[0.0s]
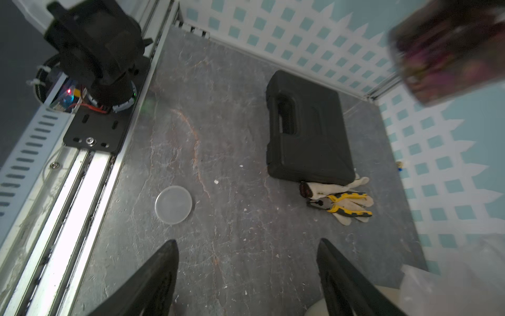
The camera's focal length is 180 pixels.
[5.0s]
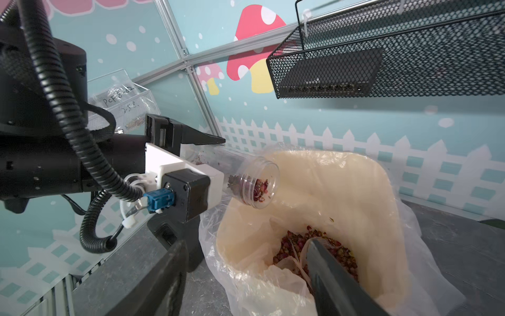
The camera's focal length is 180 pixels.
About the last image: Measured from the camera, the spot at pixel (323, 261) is 0.083 m away.
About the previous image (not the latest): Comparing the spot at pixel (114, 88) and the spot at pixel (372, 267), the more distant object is the spot at pixel (372, 267).
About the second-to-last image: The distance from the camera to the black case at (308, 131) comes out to 0.371 m.
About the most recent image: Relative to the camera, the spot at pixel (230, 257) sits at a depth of 0.215 m.
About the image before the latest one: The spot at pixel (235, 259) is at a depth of 0.293 m.
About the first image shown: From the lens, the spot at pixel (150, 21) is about 0.407 m away.
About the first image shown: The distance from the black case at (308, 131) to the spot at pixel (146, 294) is 0.356 m.
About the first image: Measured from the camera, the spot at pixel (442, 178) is 0.486 m away.
